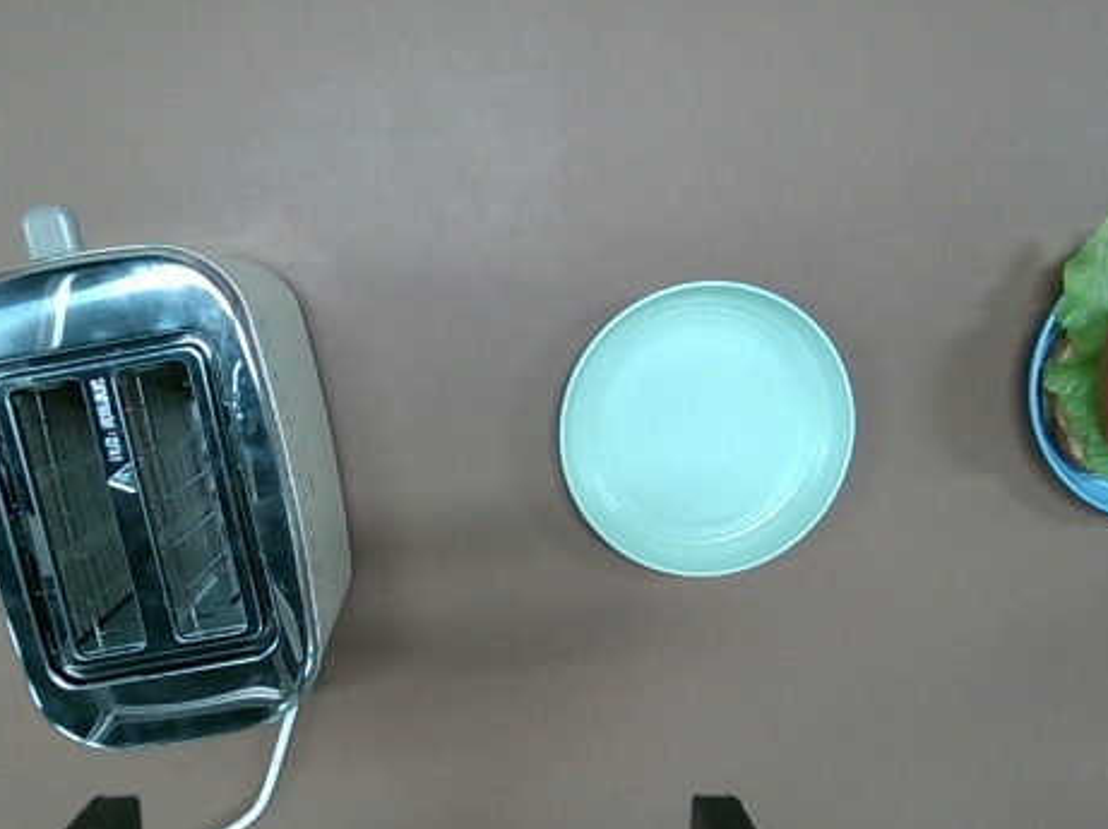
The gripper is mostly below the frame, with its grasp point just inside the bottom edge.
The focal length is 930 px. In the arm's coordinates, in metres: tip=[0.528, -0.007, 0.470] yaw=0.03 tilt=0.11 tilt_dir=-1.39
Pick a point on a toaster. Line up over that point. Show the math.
Toaster: pixel (138, 388)
Going straight down, the gripper lands at: (451, 415)
Error right in the image ≈ -0.152 m
Error up in the image ≈ 0.043 m
Image right, in the arm's axes = (cos(yaw), sin(yaw)) = (cos(0.03), sin(0.03)) = (1.000, 0.030)
Image up, in the arm's axes = (-sin(yaw), cos(yaw)) = (-0.030, 1.000)
Move = error right * image right + error up * image up = -0.152 * (1.000, 0.030) + 0.043 * (-0.030, 1.000) = (-0.153, 0.038) m
New position = tip + move = (0.528, -0.007) + (-0.153, 0.038) = (0.375, 0.031) m
Length of the move = sqrt((-0.153)^2 + 0.038^2) = 0.158 m
Already lined up (within 0.02 m)? 0.158 >= 0.02, so no
